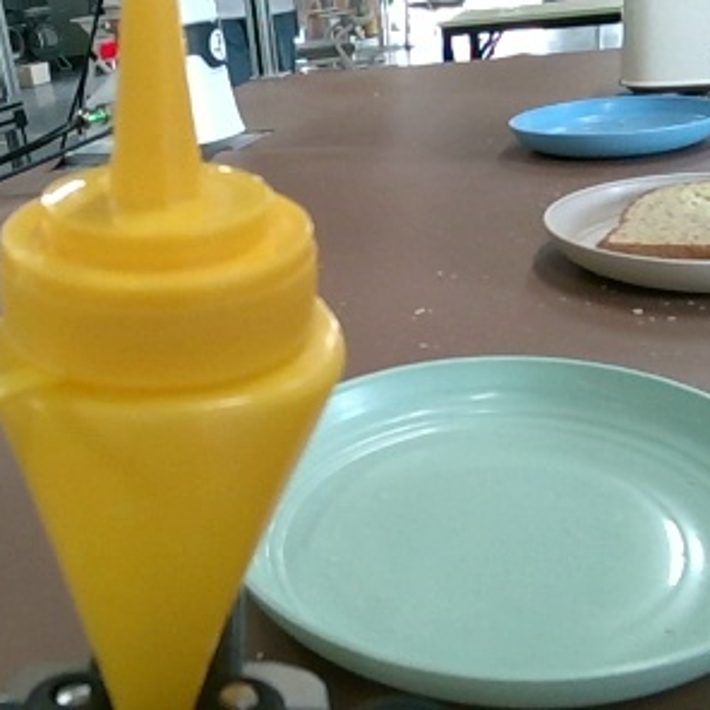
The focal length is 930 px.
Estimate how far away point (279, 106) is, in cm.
139.6
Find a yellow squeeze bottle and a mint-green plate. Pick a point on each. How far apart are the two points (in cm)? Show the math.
Yellow squeeze bottle: at (157, 274), depth ≈ 9.9 cm
Mint-green plate: at (504, 528), depth ≈ 32.8 cm
Difference across the image ≈ 13.2 cm
Depth difference = 32.8 − 9.9 = 22.9 cm
Distance = √(difference across the image² + depth difference²) = √(13.2² + 22.9²) = 26.4 cm
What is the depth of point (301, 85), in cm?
160.9
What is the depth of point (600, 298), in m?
0.531
